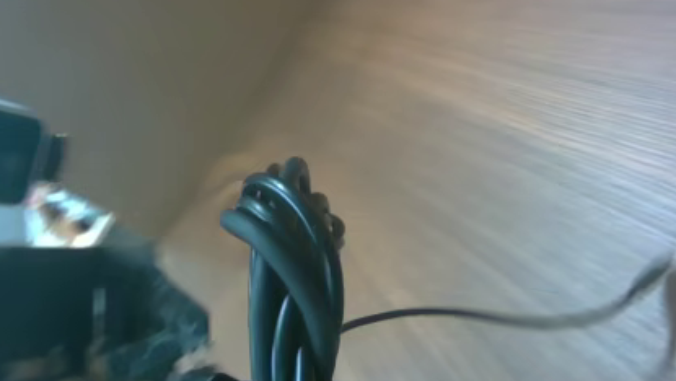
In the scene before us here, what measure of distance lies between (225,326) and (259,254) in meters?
0.52

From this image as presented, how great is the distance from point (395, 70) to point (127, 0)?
44.5 cm

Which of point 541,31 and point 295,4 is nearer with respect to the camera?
point 541,31

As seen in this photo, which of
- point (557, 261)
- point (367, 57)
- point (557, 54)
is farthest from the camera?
point (367, 57)

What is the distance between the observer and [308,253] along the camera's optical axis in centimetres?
9.8

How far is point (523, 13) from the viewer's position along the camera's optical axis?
44.6 centimetres

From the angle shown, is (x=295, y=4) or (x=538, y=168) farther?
(x=295, y=4)

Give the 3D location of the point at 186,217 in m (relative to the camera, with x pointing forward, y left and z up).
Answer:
(0.861, 0.254, -0.045)

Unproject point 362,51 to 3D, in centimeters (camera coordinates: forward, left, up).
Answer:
(64.4, -2.7, 16.6)

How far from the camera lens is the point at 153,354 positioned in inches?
8.23

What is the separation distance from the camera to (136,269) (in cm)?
22.4

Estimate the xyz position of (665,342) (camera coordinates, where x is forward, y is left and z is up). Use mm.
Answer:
(251, -149, -70)

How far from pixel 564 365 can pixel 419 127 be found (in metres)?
0.25

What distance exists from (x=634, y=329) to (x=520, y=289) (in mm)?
69

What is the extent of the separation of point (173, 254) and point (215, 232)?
0.14 metres

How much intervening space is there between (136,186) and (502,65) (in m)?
0.64

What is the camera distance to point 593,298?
0.940ft

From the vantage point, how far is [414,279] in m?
0.39

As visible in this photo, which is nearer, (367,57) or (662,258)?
(662,258)

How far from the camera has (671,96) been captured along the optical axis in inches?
12.29

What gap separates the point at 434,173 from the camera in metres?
0.43

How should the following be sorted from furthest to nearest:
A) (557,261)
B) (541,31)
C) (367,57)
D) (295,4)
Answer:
1. (295,4)
2. (367,57)
3. (541,31)
4. (557,261)

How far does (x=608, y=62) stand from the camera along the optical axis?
35.7 cm
